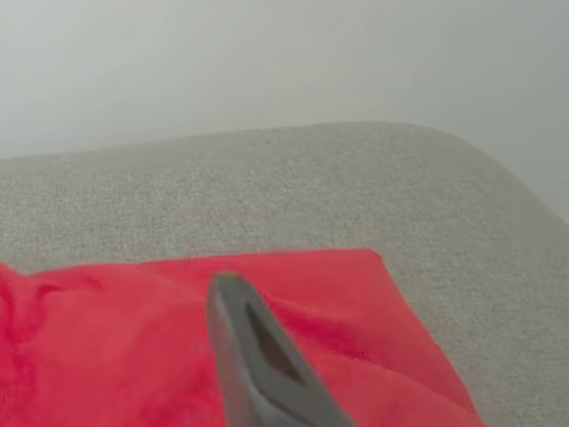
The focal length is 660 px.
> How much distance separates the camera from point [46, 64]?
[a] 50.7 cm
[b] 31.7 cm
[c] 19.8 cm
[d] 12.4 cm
a
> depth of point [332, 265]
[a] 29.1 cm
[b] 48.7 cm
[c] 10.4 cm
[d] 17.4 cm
a
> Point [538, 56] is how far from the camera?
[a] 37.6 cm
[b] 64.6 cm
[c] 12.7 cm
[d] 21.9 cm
b
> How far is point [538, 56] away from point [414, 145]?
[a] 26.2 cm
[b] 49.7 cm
a
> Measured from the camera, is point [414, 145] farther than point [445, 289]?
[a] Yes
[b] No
a
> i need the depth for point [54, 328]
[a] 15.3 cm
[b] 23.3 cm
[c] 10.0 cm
b
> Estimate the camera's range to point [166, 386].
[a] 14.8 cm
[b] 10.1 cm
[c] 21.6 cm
c
